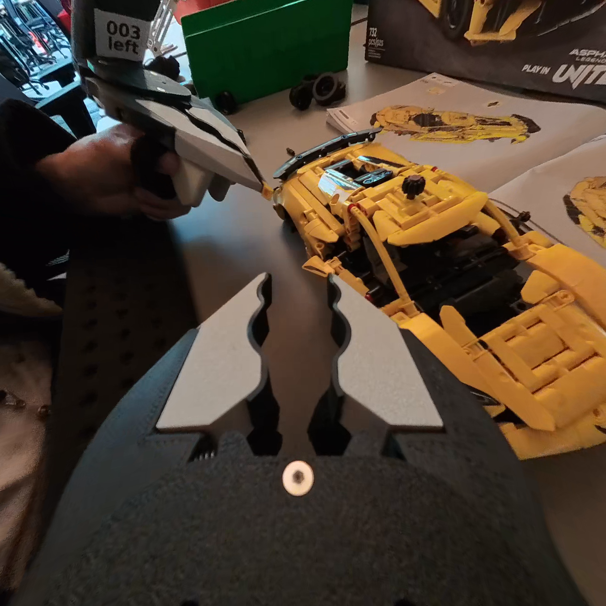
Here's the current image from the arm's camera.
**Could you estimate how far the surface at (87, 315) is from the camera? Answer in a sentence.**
Looking through the camera, the surface at (87, 315) is about 0.206 m away.

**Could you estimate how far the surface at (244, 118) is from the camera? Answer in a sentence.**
Looking through the camera, the surface at (244, 118) is about 0.438 m away.

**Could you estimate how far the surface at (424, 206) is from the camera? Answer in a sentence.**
Looking through the camera, the surface at (424, 206) is about 0.153 m away.

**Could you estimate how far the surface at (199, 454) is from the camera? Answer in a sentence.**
Looking through the camera, the surface at (199, 454) is about 0.059 m away.

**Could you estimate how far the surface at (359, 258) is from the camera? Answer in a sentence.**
Looking through the camera, the surface at (359, 258) is about 0.189 m away.

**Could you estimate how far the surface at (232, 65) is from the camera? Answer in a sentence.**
Looking through the camera, the surface at (232, 65) is about 0.423 m away.

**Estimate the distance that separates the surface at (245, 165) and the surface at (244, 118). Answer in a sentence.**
The distance separating the surface at (245, 165) and the surface at (244, 118) is roughly 0.343 m.

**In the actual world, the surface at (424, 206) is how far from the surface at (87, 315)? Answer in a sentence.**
The segment joining the surface at (424, 206) and the surface at (87, 315) has a length of 0.262 m.

